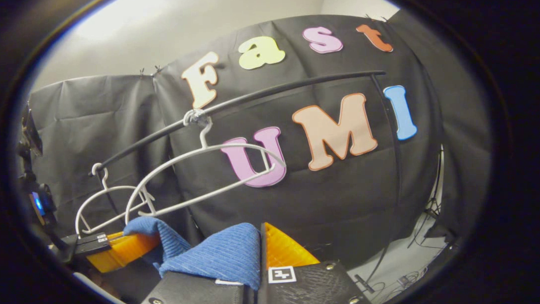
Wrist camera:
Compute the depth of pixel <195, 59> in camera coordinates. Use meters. 0.701 meters
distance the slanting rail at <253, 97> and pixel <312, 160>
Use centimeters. 48.7 centimeters
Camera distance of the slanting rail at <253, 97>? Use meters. 0.291 meters
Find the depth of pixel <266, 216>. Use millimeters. 753 millimeters
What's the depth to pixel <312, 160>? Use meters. 0.692 meters
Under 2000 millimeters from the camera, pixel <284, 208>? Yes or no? Yes
